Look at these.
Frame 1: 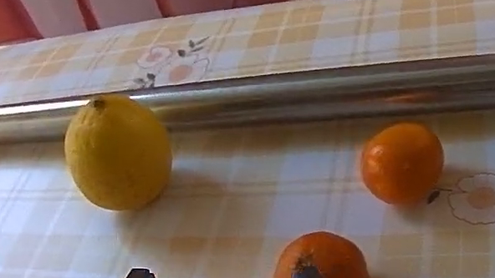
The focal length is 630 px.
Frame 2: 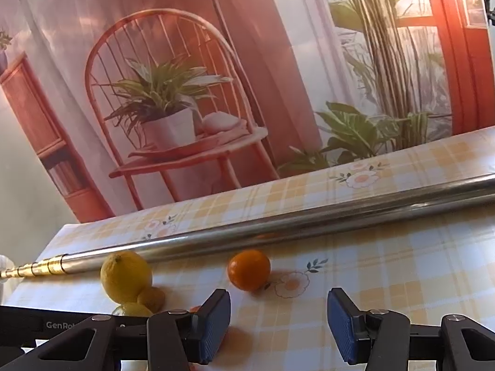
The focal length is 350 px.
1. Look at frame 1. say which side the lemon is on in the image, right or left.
Left.
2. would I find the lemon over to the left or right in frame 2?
Left.
